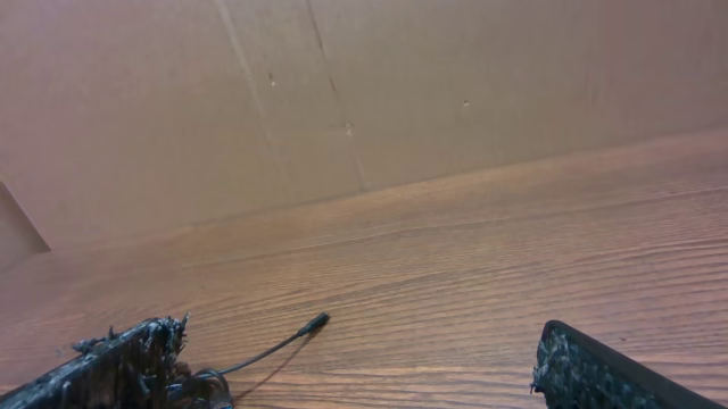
distance from camera to the spot at (388, 68) - 56.2 cm
the spot at (68, 348) z-depth - 48.1 cm
the spot at (473, 178) range from camera - 58.3 cm
depth of the spot at (556, 269) - 35.5 cm
the spot at (58, 124) range from camera - 73.0 cm
